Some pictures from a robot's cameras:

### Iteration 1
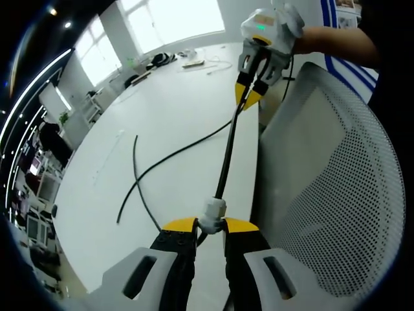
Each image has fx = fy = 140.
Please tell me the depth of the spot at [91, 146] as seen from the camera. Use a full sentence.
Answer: The camera is separated from the spot at [91, 146] by 59.9cm.

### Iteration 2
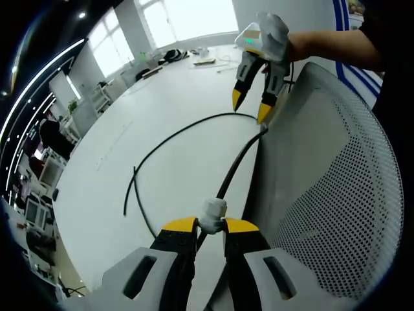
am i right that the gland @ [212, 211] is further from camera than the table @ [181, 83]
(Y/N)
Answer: N
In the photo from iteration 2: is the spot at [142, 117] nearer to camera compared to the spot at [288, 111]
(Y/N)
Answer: N
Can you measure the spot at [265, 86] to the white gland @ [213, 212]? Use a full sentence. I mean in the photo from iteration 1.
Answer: From the spot at [265, 86] to the white gland @ [213, 212] it is 20.0cm.
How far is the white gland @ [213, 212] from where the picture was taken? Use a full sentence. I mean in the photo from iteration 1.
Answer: The camera is separated from the white gland @ [213, 212] by 10.9cm.
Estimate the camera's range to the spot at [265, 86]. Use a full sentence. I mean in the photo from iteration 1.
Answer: The z-distance from the camera to the spot at [265, 86] is 18.8cm.
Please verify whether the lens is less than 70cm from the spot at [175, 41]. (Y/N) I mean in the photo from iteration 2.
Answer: N
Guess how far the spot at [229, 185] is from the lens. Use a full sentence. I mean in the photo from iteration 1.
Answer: The distance between the lens and the spot at [229, 185] is 29.2cm.
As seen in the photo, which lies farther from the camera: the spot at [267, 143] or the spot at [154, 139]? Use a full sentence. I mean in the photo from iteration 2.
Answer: In terms of distance to the camera, between the spot at [267, 143] and the spot at [154, 139] the larger belongs to the spot at [154, 139].
